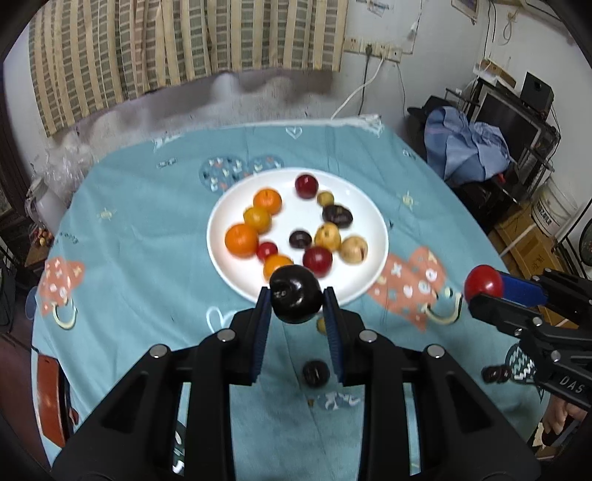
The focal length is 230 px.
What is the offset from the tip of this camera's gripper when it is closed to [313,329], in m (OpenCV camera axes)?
(0.022, 0.078, 0.125)

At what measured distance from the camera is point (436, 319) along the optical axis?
10.20 inches

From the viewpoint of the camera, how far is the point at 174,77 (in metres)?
0.580

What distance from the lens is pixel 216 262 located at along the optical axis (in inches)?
10.54

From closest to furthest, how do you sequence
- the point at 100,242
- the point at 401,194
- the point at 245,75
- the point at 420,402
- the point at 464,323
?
the point at 420,402 < the point at 464,323 < the point at 100,242 < the point at 401,194 < the point at 245,75

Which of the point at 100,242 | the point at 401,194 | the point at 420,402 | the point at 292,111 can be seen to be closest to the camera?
the point at 420,402

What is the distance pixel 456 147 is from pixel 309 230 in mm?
910

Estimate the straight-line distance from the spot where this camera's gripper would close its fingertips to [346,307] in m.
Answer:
0.163

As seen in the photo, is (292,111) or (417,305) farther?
(292,111)

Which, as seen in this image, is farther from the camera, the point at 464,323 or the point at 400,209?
the point at 400,209

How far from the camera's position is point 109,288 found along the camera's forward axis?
25.1cm

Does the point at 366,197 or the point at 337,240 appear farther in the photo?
the point at 366,197

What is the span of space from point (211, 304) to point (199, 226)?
13.4 cm

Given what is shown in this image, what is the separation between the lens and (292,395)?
20.4 cm

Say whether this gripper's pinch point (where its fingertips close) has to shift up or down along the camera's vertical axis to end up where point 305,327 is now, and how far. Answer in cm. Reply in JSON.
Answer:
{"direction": "down", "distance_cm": 7.6}

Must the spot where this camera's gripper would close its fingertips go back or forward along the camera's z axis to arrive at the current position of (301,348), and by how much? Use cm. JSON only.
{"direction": "forward", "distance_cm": 10.9}

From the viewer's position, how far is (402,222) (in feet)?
1.179

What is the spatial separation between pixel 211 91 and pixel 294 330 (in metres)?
1.012

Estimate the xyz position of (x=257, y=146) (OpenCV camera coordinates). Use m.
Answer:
(-0.084, -0.195, 0.473)

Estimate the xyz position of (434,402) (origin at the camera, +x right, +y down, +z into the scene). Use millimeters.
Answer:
(41, 50, 44)

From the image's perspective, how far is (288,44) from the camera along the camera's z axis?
621 millimetres

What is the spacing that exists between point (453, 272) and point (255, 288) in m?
0.303

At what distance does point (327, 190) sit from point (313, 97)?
832 millimetres

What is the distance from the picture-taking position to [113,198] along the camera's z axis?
14.35 inches

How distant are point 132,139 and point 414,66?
1.536 metres

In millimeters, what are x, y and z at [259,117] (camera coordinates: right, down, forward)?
(-175, -570, 996)

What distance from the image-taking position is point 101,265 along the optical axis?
0.889 feet
